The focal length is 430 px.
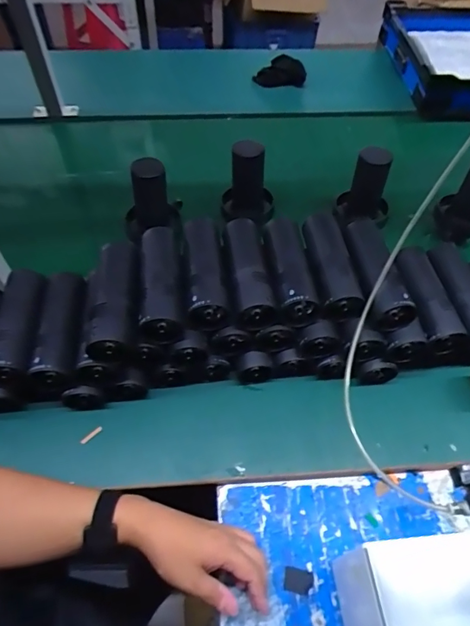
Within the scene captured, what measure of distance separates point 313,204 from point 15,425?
640 mm

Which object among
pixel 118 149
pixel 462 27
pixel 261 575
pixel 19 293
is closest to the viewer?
pixel 261 575

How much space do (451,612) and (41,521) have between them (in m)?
0.392

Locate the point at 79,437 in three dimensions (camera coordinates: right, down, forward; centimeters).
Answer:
(-20.9, 16.7, 57.8)

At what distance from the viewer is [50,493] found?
45.7 cm

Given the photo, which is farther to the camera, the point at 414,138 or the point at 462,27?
the point at 462,27

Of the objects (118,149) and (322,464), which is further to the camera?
(118,149)

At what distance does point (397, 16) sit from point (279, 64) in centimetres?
44.3

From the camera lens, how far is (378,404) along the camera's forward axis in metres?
0.613

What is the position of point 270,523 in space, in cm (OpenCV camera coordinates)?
(4.4, 26.4, 54.2)

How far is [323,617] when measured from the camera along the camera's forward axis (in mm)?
487

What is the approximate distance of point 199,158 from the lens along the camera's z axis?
129.3cm

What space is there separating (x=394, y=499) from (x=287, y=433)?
0.160 meters

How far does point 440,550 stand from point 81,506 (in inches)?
14.09

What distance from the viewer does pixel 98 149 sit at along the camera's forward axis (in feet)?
3.804

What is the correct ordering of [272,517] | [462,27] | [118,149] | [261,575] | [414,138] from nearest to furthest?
[261,575], [272,517], [414,138], [118,149], [462,27]

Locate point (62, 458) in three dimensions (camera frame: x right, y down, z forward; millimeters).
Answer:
(-225, 189, 562)

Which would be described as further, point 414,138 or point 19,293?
point 414,138

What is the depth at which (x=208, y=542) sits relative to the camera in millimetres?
455

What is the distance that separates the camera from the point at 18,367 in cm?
53.8

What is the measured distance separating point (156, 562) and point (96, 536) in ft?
0.223

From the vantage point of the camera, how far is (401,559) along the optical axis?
393 mm

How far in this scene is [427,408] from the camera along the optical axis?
0.619 m
